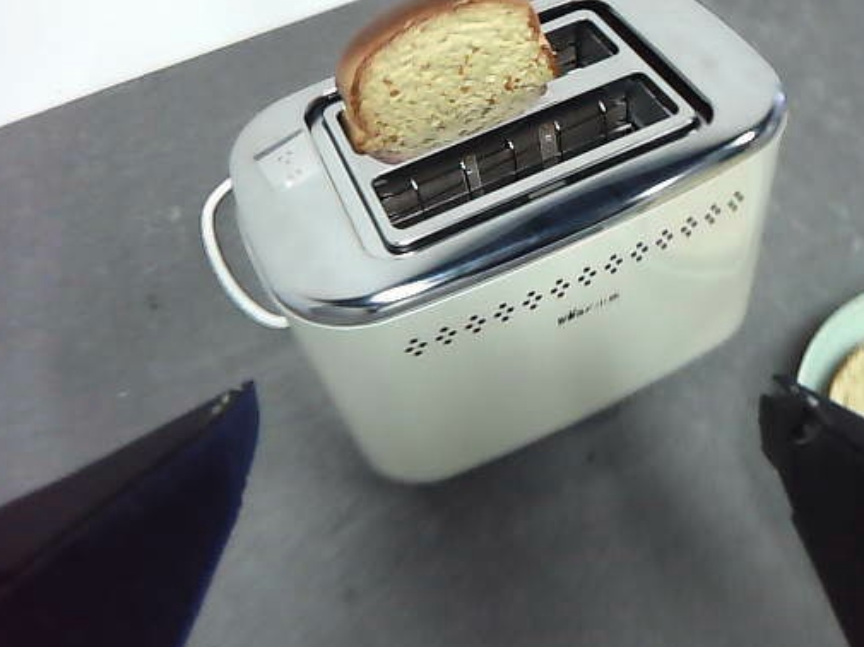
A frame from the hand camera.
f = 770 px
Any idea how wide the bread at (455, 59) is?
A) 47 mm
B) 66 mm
B
